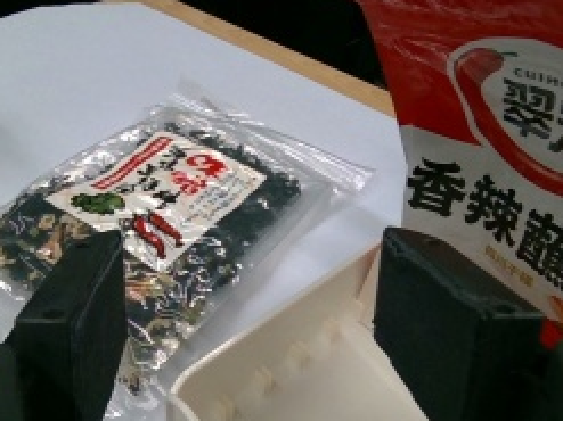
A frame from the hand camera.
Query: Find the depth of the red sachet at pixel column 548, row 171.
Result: 20.2 centimetres
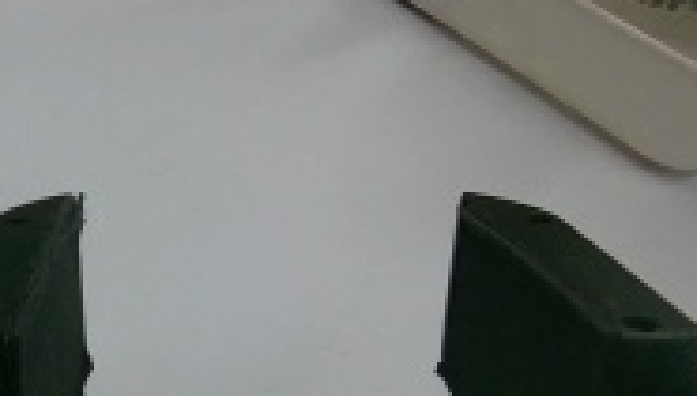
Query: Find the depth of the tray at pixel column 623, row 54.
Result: 37.8 centimetres
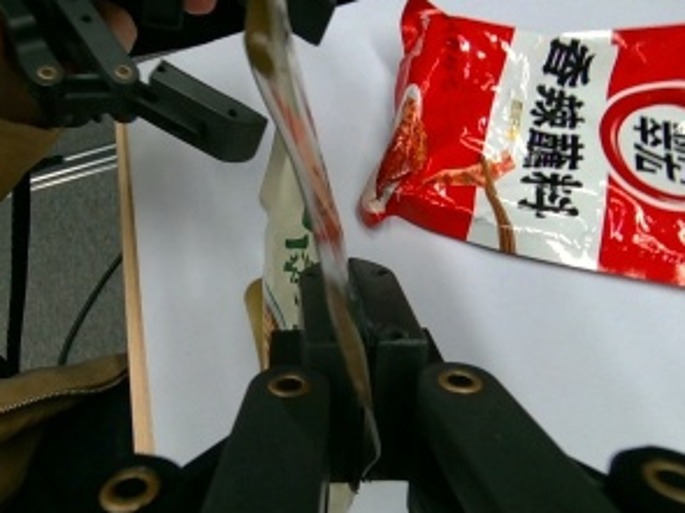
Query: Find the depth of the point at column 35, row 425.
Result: 29.2 centimetres
